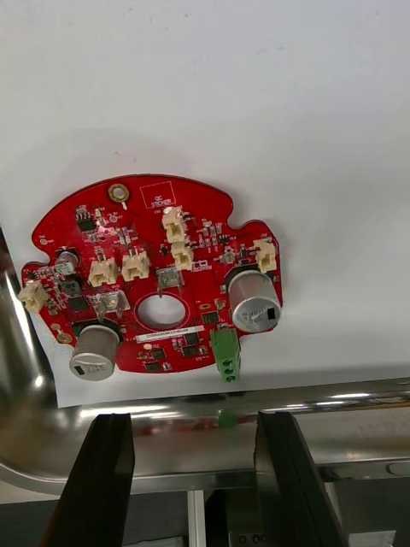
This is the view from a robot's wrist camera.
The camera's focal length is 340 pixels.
(1) Tell me how wide the round red circuit board is. Report lengths in centimeters.
Solution: 9.2cm wide.
(2) Which one is closer to the lens, the round red circuit board or the metal tray, in this image?
Solution: The round red circuit board is closer to the camera.
